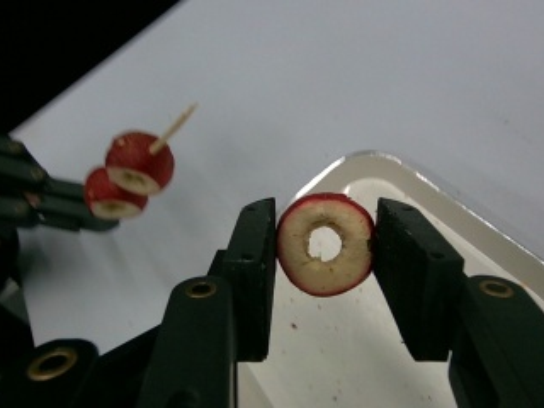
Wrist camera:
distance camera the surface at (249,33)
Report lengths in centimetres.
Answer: Its depth is about 35.9 centimetres.
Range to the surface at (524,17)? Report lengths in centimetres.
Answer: Approximately 23.9 centimetres.
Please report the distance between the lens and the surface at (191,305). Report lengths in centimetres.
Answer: Around 6.5 centimetres.
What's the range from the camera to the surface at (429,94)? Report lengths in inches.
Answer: Its depth is about 9.4 inches.
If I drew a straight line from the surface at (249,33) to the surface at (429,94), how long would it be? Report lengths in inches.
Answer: It's about 7.8 inches.
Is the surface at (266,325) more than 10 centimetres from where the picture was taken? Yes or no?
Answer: no
